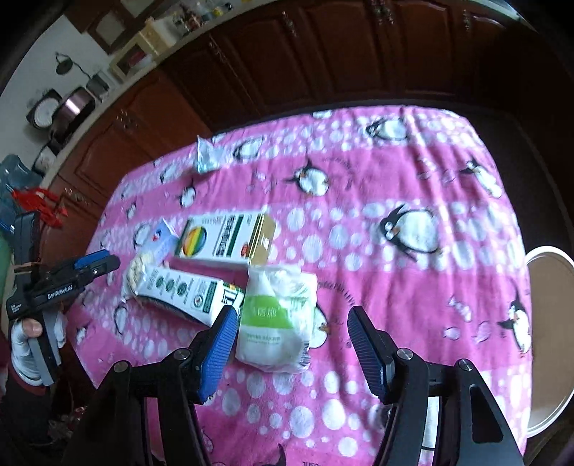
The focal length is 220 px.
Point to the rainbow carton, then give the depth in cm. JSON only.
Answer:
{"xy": [224, 238], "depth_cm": 19.4}

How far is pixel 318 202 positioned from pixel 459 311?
157 mm

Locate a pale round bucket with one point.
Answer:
(549, 341)

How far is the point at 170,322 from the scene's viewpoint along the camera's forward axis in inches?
8.49

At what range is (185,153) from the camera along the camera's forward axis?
368 millimetres

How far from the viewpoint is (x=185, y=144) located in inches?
43.79

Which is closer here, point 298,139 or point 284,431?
point 284,431

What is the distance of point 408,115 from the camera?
0.207 m

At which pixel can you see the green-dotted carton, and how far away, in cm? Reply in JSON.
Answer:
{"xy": [187, 290], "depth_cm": 15.8}

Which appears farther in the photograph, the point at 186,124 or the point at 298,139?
the point at 186,124

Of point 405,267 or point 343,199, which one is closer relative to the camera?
point 405,267

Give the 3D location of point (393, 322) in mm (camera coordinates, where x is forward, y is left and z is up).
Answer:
(139, -74, -48)

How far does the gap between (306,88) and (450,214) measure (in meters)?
1.154

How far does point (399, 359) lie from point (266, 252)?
14.9cm

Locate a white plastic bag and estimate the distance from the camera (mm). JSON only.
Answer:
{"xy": [276, 323], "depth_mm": 145}

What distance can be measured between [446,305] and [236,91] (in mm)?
1351

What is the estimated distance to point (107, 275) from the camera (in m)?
0.323

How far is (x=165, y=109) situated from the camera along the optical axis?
0.906m

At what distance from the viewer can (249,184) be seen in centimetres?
25.3

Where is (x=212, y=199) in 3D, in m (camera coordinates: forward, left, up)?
(0.270, 0.099, 0.072)

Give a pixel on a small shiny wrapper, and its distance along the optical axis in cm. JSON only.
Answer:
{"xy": [208, 154], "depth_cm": 27.1}

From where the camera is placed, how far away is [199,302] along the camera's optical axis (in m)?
0.149
